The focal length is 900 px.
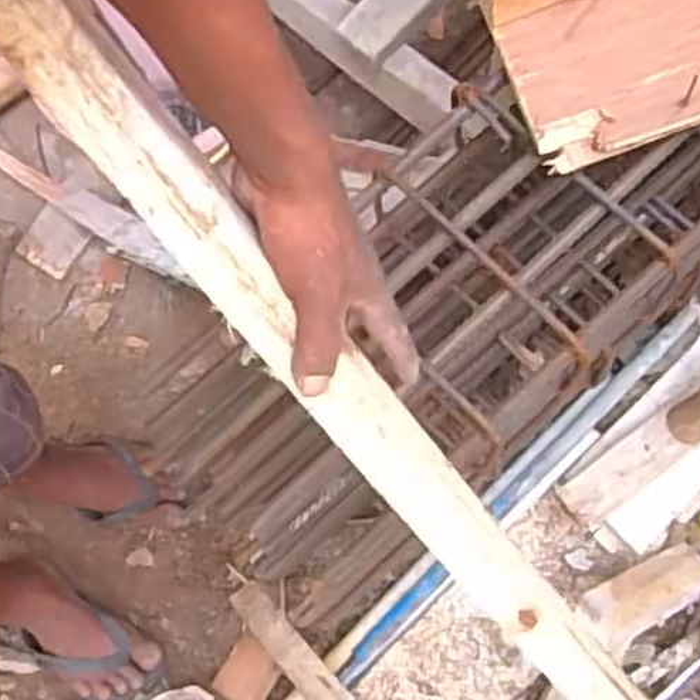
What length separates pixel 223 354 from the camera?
1177 millimetres

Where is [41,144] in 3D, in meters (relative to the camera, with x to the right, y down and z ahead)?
(-0.433, -0.286, 1.285)

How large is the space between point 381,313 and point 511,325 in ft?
1.02

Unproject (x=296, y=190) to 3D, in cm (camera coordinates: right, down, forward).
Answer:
(-2.6, -7.5, 43.6)

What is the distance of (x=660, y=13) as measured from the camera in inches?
29.52

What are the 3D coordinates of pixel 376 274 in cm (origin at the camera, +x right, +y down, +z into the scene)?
(1.4, -3.9, 48.1)

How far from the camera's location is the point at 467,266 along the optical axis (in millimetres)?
781

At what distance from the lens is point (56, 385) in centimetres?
118.8

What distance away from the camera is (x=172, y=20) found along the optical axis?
0.38 metres

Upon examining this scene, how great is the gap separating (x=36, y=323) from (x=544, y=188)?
72.1cm

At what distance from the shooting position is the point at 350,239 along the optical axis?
449 mm

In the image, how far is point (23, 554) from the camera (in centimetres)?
111.0

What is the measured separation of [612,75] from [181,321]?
0.66 meters

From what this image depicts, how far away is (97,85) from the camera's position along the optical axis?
41.7 centimetres

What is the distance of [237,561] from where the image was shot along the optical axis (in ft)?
3.60

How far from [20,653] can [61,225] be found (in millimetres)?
558

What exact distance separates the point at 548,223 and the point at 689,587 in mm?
446

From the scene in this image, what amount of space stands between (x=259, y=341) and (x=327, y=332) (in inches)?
1.59
